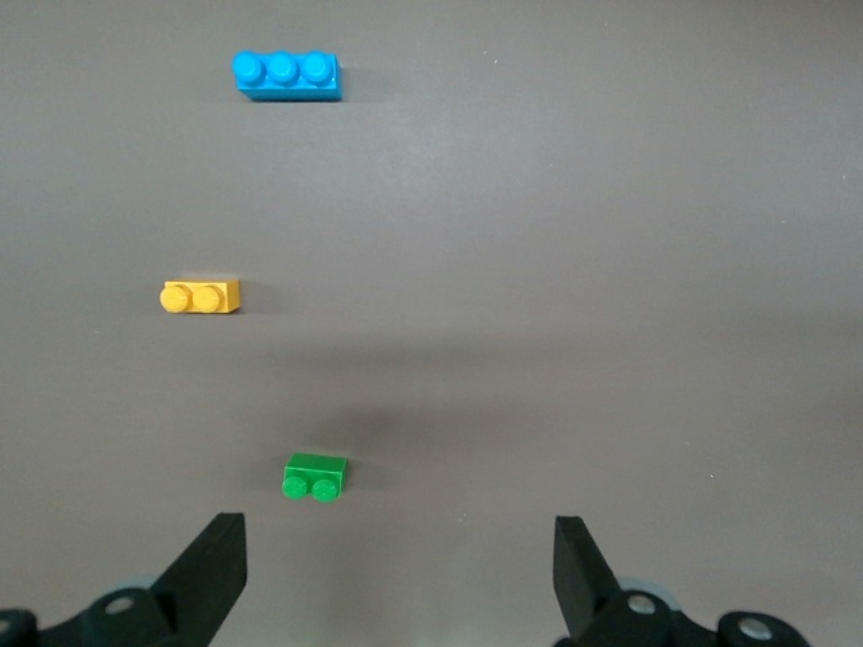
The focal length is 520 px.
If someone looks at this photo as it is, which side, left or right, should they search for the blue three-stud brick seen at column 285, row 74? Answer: left
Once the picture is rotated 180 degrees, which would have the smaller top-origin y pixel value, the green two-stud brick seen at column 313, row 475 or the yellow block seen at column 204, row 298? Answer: the green two-stud brick
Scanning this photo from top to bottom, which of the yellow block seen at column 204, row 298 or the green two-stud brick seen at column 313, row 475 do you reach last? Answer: the green two-stud brick
